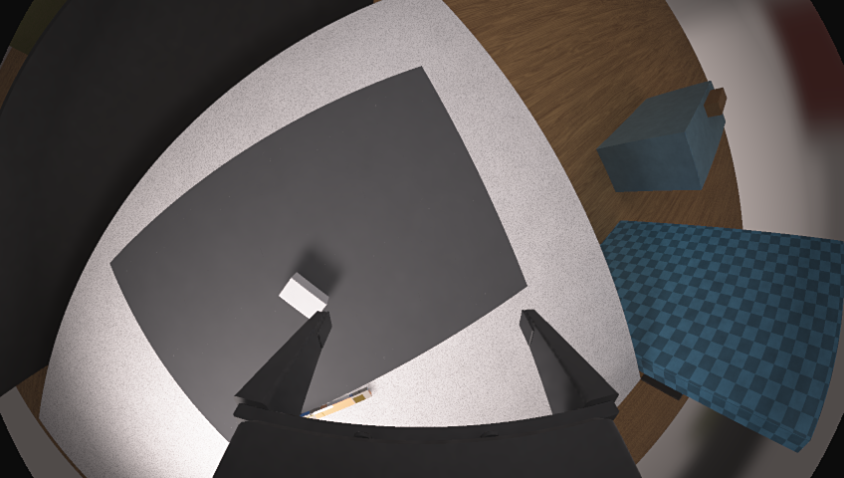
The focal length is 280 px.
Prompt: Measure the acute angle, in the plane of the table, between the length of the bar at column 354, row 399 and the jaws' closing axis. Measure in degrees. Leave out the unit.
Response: 24

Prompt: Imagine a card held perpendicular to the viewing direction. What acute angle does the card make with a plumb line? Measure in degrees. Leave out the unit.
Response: 76

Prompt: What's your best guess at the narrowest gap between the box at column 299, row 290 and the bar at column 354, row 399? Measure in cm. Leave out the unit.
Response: 15.7

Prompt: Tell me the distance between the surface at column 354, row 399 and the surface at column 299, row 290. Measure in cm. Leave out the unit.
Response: 21.8

